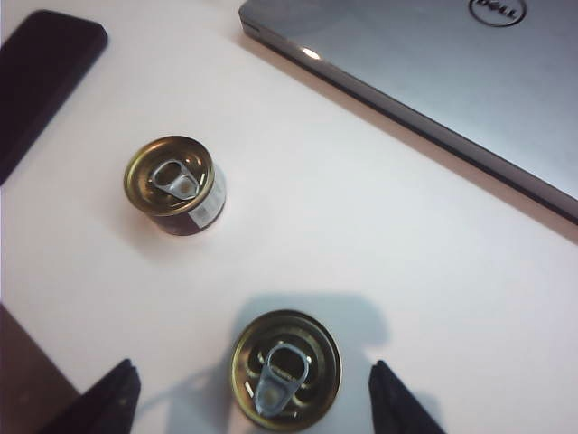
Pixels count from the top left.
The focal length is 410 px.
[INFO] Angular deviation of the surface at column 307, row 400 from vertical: 88 degrees
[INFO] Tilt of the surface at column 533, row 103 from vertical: 89 degrees
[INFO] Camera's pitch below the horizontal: 65 degrees
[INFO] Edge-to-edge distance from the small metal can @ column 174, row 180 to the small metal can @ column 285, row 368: 7.6 centimetres
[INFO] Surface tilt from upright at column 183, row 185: 88 degrees
